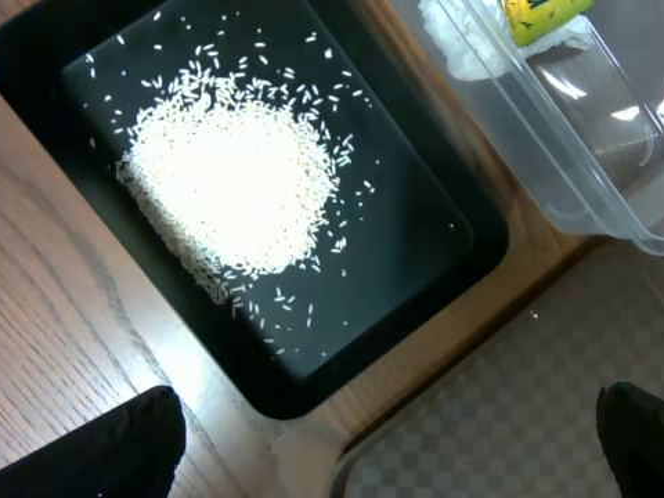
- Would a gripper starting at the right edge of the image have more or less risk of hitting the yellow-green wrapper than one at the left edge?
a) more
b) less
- a)
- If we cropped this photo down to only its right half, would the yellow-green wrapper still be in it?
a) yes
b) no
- a)
